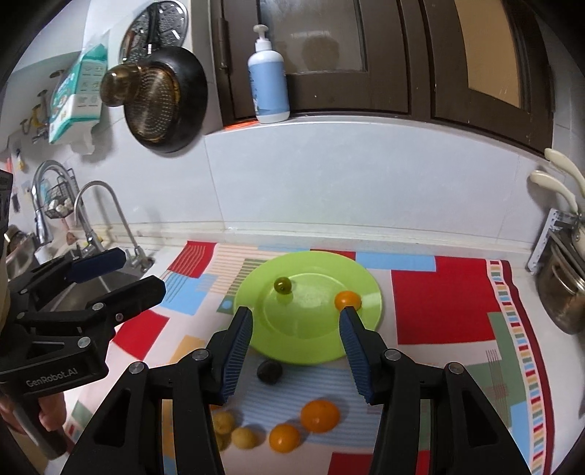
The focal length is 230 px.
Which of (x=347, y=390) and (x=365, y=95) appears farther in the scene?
(x=365, y=95)

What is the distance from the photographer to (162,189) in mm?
447

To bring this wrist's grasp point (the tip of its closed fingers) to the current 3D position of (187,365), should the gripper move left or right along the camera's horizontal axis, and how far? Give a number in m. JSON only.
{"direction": "left", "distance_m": 0.041}

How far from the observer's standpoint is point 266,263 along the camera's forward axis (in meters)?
0.399

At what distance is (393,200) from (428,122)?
171 millimetres

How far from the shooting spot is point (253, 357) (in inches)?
10.66

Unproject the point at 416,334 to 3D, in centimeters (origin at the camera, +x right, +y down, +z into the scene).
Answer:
(17.1, 11.8, 27.0)

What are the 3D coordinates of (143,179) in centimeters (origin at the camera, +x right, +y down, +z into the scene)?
(-37.5, -17.7, 44.0)

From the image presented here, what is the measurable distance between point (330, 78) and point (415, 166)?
0.214 meters

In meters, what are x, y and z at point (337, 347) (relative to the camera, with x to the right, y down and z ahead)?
(0.052, 0.120, 0.259)

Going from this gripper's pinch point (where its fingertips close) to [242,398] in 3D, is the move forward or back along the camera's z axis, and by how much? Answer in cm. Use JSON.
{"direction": "forward", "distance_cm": 9.4}

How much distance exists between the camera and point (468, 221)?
0.333 metres

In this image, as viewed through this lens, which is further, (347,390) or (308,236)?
(308,236)

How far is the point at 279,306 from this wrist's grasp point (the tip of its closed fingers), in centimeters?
21.5

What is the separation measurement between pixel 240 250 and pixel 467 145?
468 mm

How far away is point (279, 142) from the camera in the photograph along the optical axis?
340 millimetres

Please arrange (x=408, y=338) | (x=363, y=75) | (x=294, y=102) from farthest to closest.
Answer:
(x=294, y=102)
(x=363, y=75)
(x=408, y=338)

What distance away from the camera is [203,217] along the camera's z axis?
0.469 metres

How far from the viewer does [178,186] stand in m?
0.433

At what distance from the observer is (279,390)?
0.232m

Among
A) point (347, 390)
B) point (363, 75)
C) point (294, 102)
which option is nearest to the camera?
point (347, 390)

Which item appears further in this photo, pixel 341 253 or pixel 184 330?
pixel 341 253

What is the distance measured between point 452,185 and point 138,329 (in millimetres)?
597

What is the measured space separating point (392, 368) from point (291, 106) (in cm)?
42.5

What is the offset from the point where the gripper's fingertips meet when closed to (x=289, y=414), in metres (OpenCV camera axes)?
(-0.008, 0.147, 0.076)

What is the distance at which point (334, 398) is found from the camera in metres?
0.217

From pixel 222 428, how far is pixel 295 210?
36.4 centimetres
